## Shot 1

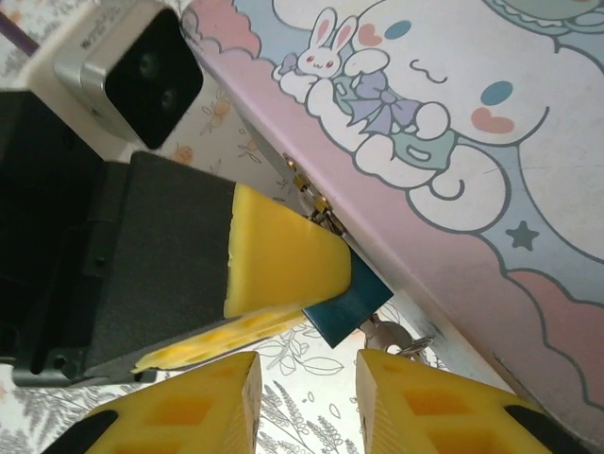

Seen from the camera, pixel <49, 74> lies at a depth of 4.6 in.
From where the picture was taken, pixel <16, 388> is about 10.4 in away.
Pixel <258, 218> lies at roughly 3.8 in from the camera.
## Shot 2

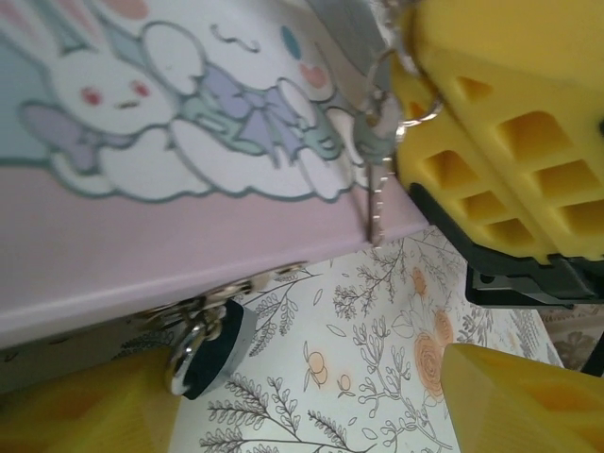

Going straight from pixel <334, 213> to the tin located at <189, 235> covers 1.2 in.
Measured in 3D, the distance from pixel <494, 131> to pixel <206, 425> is 4.4 in.
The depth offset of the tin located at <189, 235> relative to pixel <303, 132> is -1.0 in.
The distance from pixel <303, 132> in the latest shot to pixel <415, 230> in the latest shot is 1.7 in.
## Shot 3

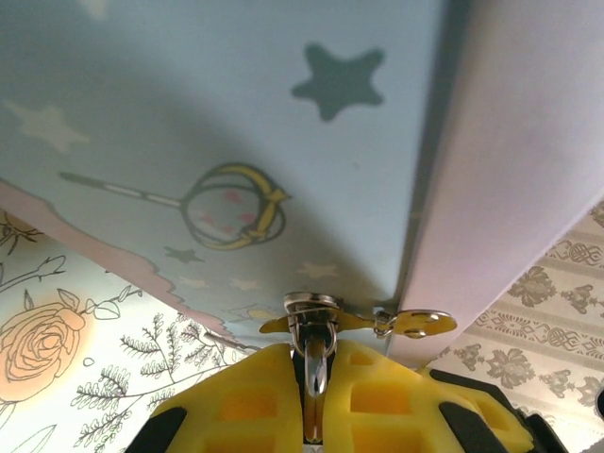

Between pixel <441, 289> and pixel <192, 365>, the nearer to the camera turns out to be pixel <441, 289>.
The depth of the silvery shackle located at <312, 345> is 3.0 in.
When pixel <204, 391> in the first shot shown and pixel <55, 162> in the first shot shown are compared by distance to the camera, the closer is pixel <204, 391> in the first shot shown.
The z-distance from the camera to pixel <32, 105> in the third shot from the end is 3.6 in.
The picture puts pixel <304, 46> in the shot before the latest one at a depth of 3.2 in.
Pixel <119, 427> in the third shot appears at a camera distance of 5.3 in.
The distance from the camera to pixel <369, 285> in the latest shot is 2.8 in.
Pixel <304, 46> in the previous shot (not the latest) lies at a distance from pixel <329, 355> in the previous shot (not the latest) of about 5.1 in.
